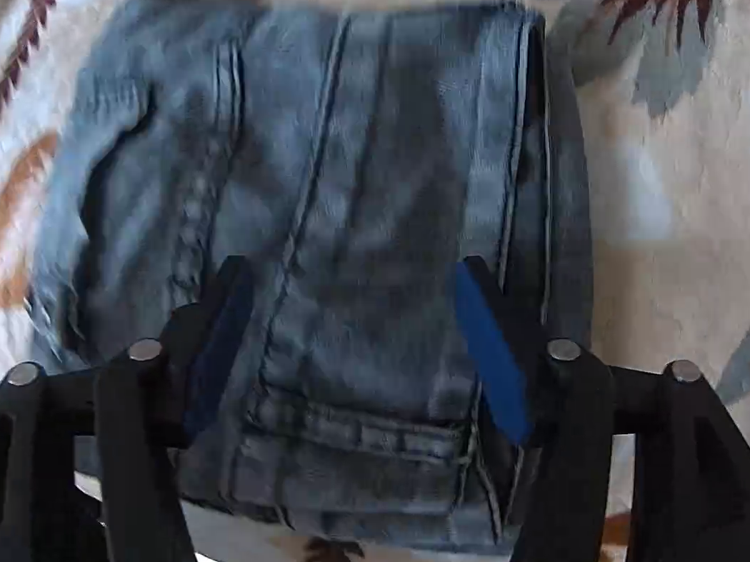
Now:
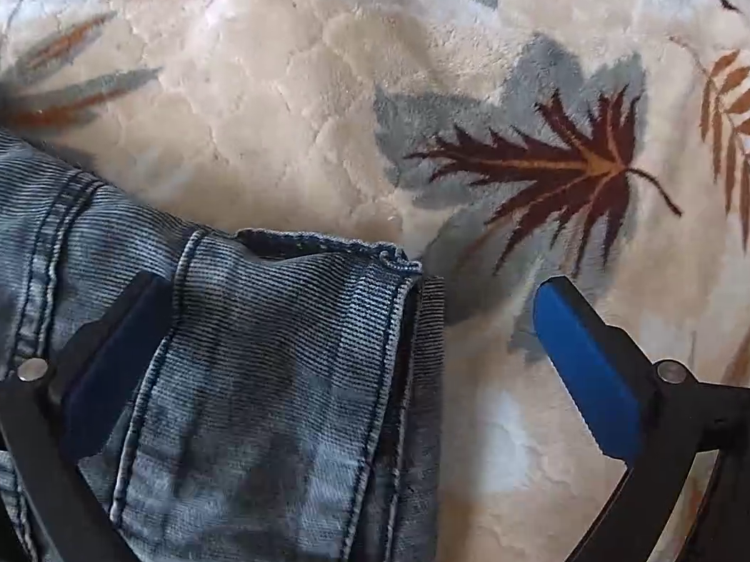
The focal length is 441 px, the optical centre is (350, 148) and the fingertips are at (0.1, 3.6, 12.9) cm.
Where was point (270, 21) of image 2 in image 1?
out of view
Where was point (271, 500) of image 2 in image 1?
[434, 231]
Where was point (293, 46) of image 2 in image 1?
out of view
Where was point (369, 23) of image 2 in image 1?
out of view
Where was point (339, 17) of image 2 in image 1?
out of view
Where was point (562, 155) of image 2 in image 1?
out of view
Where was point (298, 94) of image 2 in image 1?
out of view
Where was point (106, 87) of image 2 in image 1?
out of view
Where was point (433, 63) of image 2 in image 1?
out of view
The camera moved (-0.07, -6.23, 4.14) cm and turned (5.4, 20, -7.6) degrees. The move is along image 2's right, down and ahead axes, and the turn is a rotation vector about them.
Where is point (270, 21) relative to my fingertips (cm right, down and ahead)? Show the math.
Same point in image 1: out of view, so can't triangulate
Estimated depth ≈ 16.7 cm
Right of the camera ≈ -3.2 cm
Down from the camera ≈ -5.0 cm
From the fingertips = (right, down, depth) - fingertips = (-3.2, -5.0, 16.7) - (0.1, 3.6, 12.9) = (-3.3, -8.6, 3.8) cm
Is that point where the fingertips would close? no
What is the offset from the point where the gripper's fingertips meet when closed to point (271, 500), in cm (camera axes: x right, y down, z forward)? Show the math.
Same point in image 1: (434, 231)
Lens distortion: too large to triangulate
Estimated depth ≈ 9.2 cm
Right of the camera ≈ -2.2 cm
Down from the camera ≈ 9.8 cm
From the fingertips = (right, down, depth) - fingertips = (-2.2, 9.8, 9.2) - (0.1, 3.6, 12.9) = (-2.3, 6.2, -3.7) cm
Is that point where the fingertips would close? no
